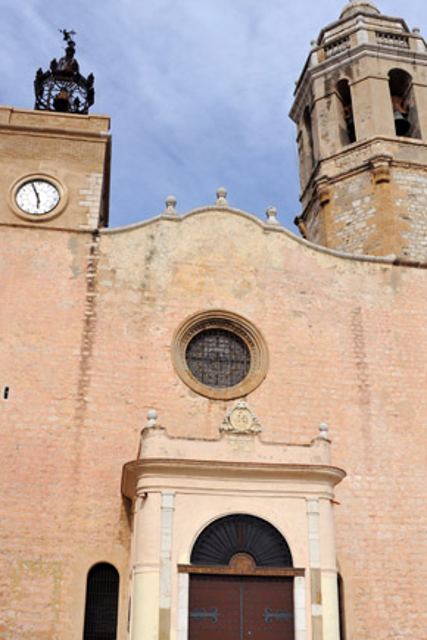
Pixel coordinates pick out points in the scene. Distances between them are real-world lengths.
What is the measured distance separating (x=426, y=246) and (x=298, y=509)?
865 centimetres

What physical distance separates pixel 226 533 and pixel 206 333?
5.35 m

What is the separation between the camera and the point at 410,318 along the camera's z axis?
15.5 meters

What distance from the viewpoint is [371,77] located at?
62.9 ft

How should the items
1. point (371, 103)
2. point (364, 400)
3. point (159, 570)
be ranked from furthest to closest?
point (371, 103), point (364, 400), point (159, 570)

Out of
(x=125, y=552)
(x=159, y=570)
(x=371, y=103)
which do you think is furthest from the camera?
(x=371, y=103)

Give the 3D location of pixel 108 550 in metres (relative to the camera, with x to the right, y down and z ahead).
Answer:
(-1.91, 4.19, 12.13)

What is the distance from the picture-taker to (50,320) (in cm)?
1398

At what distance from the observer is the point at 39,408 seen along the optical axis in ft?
43.0

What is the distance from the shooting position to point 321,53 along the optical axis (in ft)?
68.3

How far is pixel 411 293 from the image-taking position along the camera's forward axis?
1587 centimetres

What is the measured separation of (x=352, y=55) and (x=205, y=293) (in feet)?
31.1

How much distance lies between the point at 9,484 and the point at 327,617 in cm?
611

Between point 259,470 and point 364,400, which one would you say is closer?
point 259,470

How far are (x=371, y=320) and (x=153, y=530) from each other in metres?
7.63

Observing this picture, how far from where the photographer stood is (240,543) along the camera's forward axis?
10.5 m

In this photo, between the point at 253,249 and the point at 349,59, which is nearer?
the point at 253,249

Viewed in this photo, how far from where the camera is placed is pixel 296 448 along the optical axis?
36.9 feet

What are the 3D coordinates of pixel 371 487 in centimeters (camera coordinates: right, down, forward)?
(320, 339, 1358)

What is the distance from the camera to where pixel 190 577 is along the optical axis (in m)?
10.1

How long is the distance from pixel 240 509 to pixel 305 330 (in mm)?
5426

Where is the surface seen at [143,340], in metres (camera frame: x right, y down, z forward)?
(-1.45, 0.43, 14.12)

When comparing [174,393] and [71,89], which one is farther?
[71,89]
